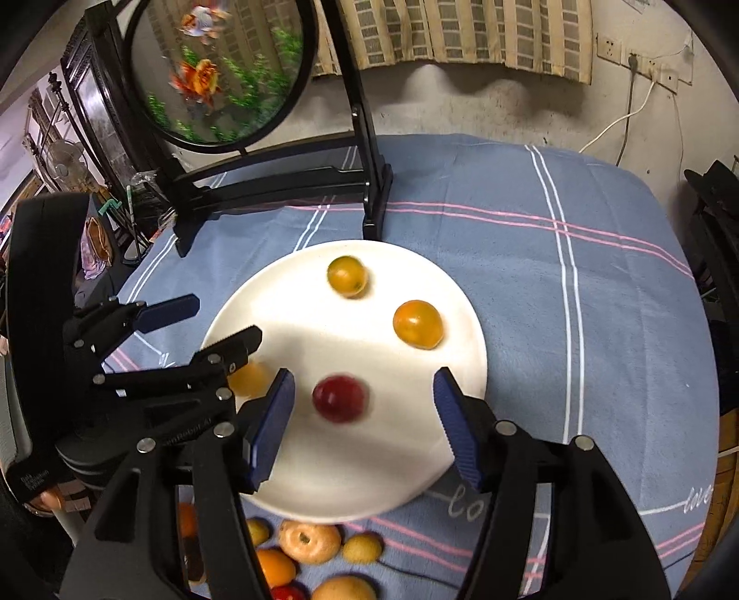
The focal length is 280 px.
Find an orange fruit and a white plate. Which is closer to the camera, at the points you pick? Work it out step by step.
Orange fruit: pixel (416, 321), depth ≈ 21.5 cm
White plate: pixel (332, 473), depth ≈ 18.7 cm
Depths: 18.7 < 21.5
Closer: white plate
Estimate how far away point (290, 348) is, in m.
0.26
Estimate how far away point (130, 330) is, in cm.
13.8
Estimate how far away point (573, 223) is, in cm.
25.3
